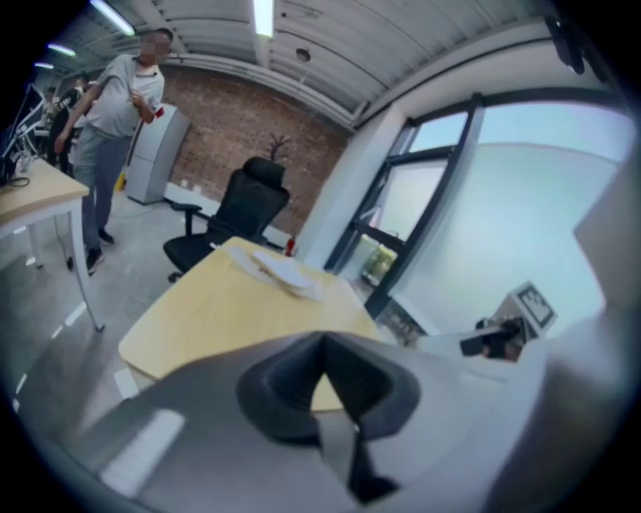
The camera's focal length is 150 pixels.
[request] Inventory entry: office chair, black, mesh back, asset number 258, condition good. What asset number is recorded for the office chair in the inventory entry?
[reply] Asset number 258
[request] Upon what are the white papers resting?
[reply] The white papers are on the light wooden table.
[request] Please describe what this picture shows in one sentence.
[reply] A fisheye view shows an office-like room with a light wooden table, a black office chair, a brick wall, large windows and a person standing at the left, with a dark gripper in the foreground.
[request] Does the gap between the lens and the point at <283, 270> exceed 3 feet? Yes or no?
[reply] No.
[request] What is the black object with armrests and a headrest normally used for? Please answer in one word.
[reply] Sitting
